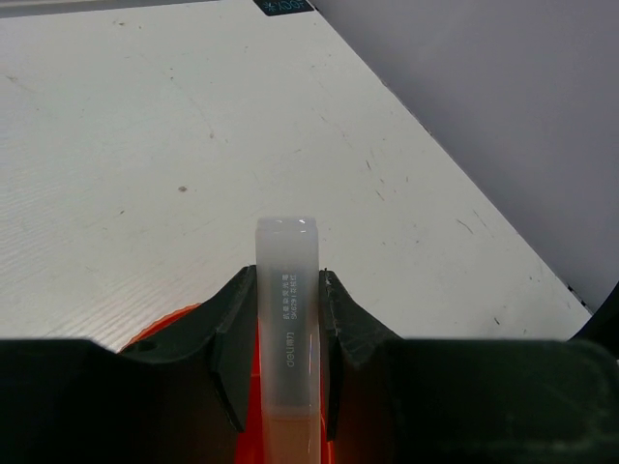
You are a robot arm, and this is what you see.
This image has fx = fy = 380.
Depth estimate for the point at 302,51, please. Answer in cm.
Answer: 51.5 centimetres
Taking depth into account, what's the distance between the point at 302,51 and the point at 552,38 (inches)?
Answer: 12.5 inches
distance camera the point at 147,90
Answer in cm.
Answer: 36.5 centimetres
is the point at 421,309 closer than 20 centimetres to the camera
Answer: no
